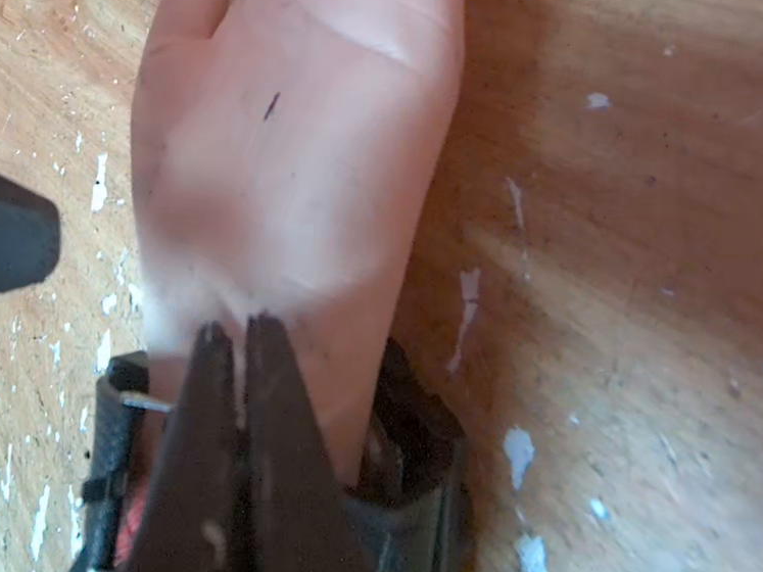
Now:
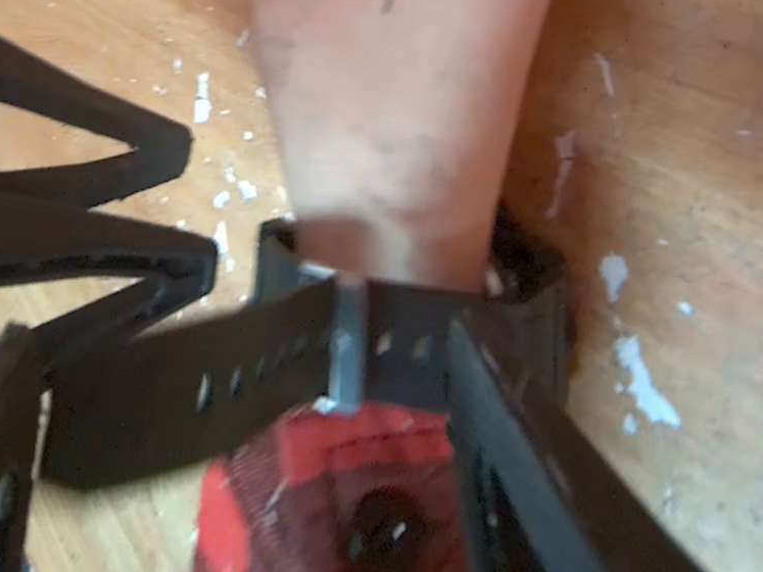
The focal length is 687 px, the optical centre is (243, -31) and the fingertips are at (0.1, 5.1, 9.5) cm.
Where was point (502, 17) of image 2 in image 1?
[390, 141]
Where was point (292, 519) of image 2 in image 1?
out of view
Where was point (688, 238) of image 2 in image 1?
[604, 418]
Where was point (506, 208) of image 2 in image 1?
[400, 358]
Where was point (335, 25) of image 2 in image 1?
[212, 127]
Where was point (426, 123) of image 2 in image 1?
[295, 263]
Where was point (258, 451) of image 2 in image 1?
out of view
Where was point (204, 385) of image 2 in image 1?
out of view
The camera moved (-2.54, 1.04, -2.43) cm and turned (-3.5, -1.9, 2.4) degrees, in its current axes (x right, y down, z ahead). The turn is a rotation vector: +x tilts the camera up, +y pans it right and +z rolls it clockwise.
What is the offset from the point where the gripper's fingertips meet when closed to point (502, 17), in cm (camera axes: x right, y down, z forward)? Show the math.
Same point in image 1: (390, 141)
Lens distortion: small
Without the rotation = (390, 141) rotated by (3.5, 1.9, -2.4) degrees = (418, 91)
Shift in x = 418 - 502 = -84 px
Pixels from centre = 418 - 243 = 175 px
Depth = (focal length · move right - pixels from centre · move ahead) / shift = (687 · (-2.54) - 175 · (-2.43)) / (-84) = (-1744.98 - (-425.25)) / (-84) = -1319.73 / (-84) = 15.7 cm
Right of the camera = (x - centre x) · depth / focal length = (502 - 243) · 15.7 / 687 = 5.9 cm
Down from the camera = (y - centre y) · depth / focal length = (17 - (-31)) · 15.7 / 687 = 1.1 cm
Offset = (right, down, depth) - fingertips = (5.9, 1.1, 15.7) - (0.1, 5.1, 9.5) = (5.8, -4.0, 6.2) cm
If I closed now, would that point be between the fingertips? no
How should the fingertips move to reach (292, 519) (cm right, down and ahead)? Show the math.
Same point in image 1: out of view, so can't triangulate
Depth by eye ≈ 13.3 cm
Right of the camera ≈ 1.0 cm
Down from the camera ≈ 9.9 cm
Offset = (right, down, depth) - fingertips = (1.0, 9.9, 13.3) - (0.1, 5.1, 9.5) = (0.9, 4.8, 3.8) cm
If I closed now, would that point be between the fingertips? no
